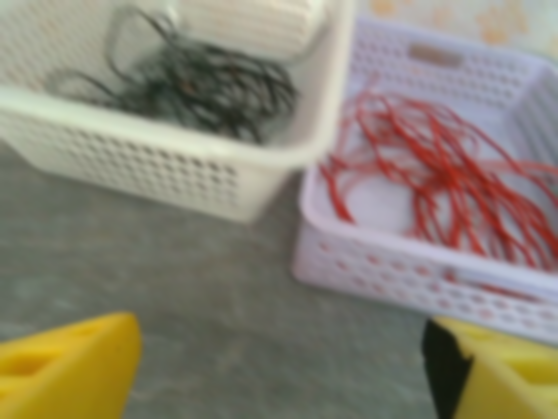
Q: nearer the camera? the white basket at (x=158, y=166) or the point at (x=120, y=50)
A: The white basket at (x=158, y=166)
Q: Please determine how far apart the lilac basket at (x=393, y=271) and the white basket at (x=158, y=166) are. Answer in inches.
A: ~6.2 inches
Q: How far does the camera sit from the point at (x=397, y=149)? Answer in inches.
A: ~14.4 inches
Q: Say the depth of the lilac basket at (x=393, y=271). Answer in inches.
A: ~8.1 inches
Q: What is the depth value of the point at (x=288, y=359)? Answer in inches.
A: ~8.4 inches
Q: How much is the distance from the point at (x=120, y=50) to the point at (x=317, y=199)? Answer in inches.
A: ~10.6 inches
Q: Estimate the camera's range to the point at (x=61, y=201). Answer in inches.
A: ~10.5 inches
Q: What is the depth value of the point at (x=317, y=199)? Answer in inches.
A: ~11.9 inches
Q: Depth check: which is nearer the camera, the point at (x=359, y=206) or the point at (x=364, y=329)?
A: The point at (x=364, y=329)
